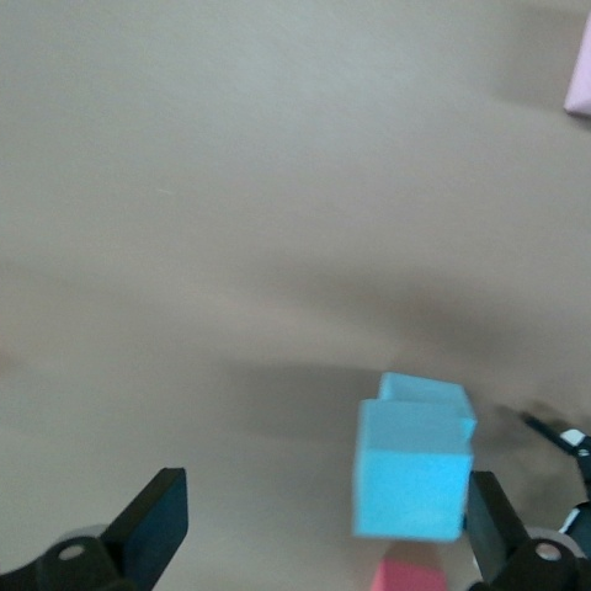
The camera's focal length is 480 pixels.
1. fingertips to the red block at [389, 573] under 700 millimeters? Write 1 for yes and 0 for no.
1
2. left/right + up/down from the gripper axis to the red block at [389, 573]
37 millimeters to the right, then 203 millimeters down
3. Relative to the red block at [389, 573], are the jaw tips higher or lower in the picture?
higher
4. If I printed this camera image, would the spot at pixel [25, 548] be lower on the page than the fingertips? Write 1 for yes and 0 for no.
1
